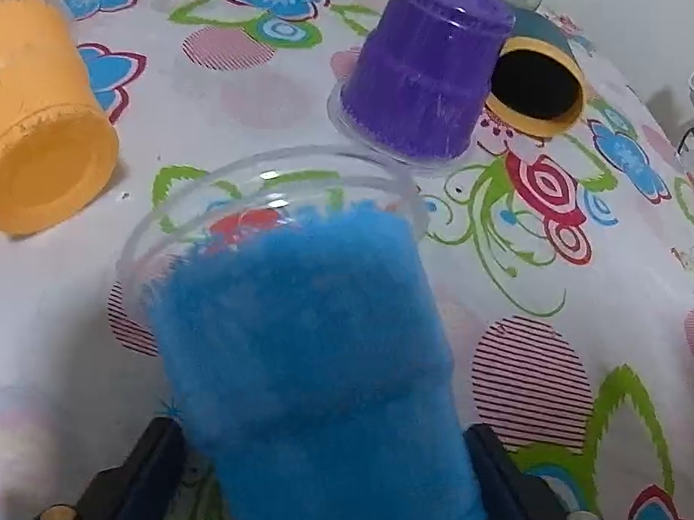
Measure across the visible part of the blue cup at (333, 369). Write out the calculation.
Real size: about 5.5 cm
Edge pixels: (183, 426), (442, 329)
Size in pixels = sqrt((442 - 183)^2 + (426 - 329)^2) = 277 px
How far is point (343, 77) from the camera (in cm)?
23.6
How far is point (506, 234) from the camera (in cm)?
19.6
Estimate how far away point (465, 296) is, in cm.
17.1
